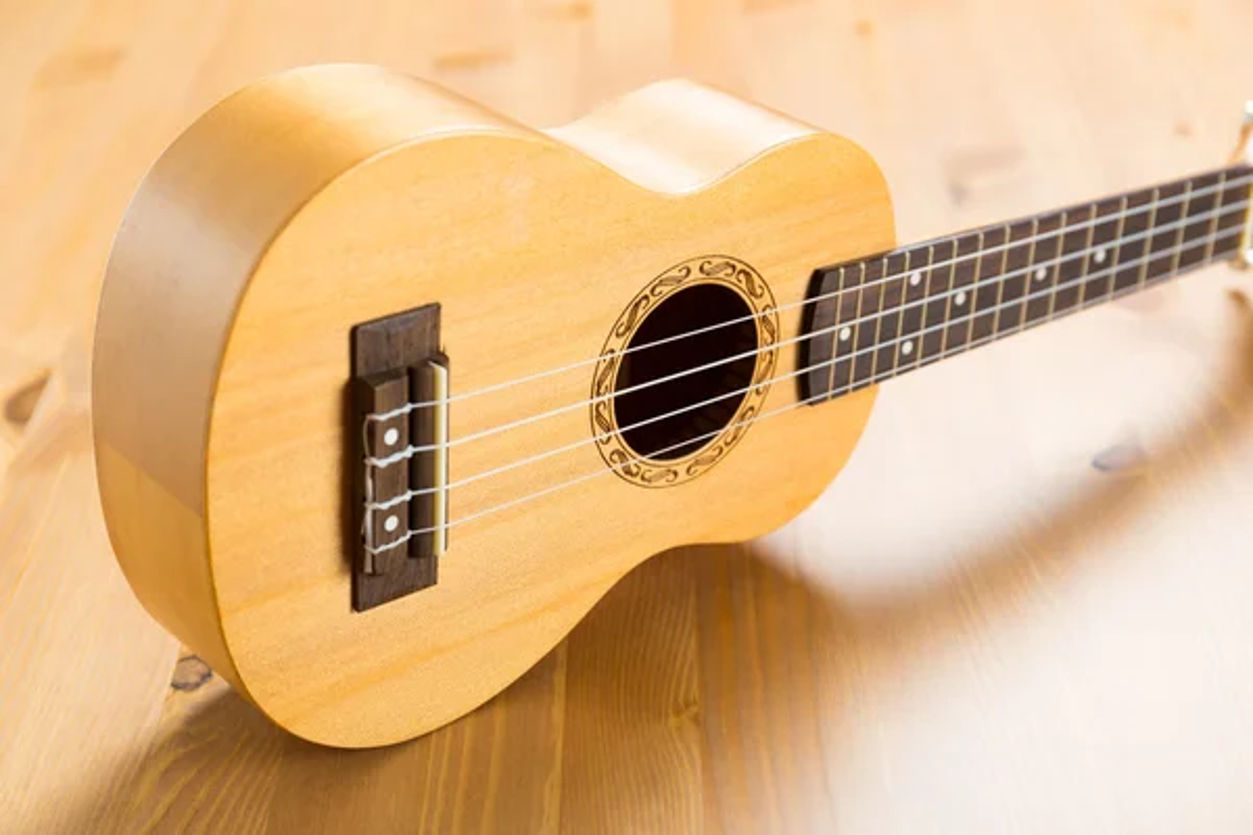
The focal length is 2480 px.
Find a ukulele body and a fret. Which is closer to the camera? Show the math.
Ukulele body: pixel (514, 305), depth ≈ 69.1 cm
Fret: pixel (844, 330), depth ≈ 77.8 cm
Compare the depths: 69.1 < 77.8
Closer to the camera: ukulele body
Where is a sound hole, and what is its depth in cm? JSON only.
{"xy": [681, 358], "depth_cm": 77.8}
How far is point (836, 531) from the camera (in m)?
0.822
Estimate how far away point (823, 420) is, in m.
0.794
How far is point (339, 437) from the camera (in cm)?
66.2
